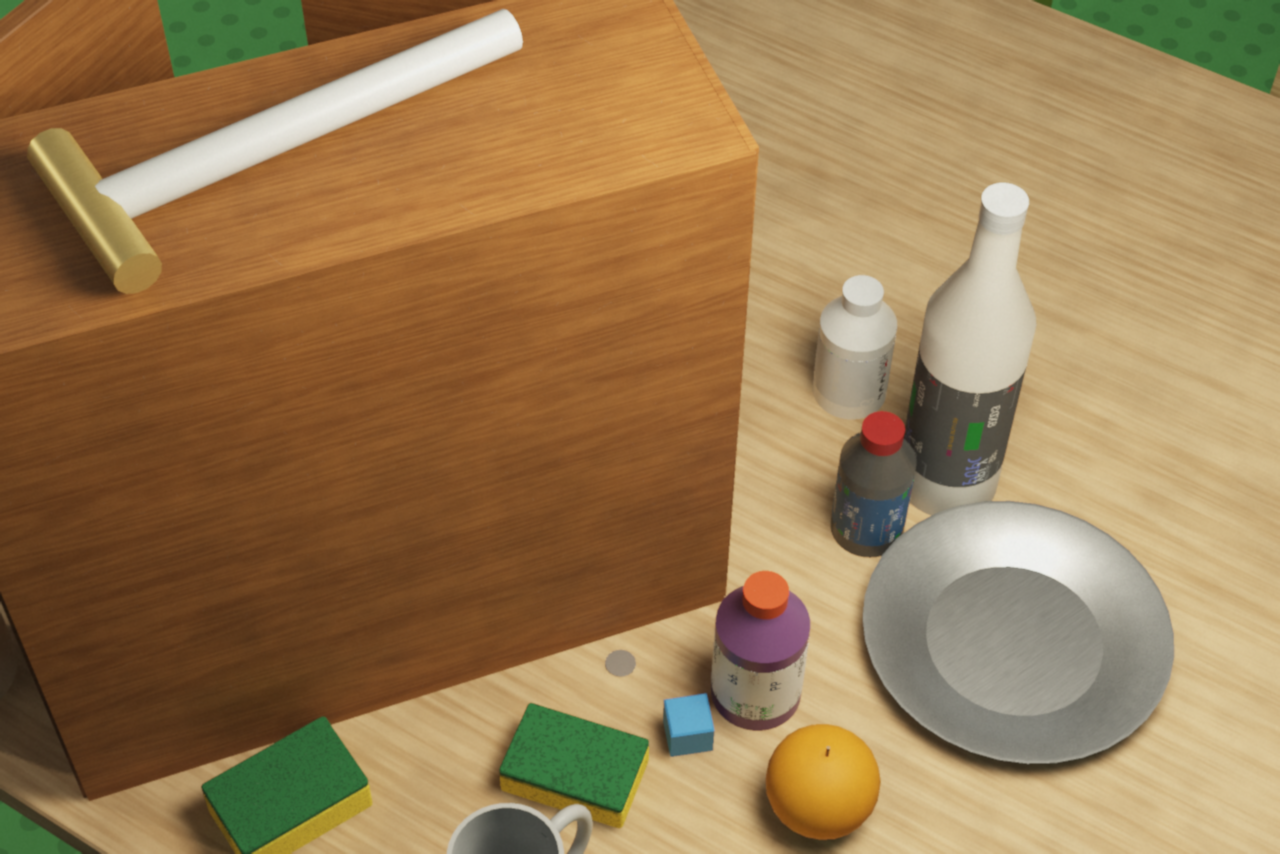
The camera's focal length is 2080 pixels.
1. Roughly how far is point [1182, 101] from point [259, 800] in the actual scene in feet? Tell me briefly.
Looks like 3.3ft.
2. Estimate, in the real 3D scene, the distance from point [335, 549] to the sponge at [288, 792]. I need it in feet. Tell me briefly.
roughly 0.6ft
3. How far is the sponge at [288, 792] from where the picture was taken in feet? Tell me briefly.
Approximately 4.5ft.
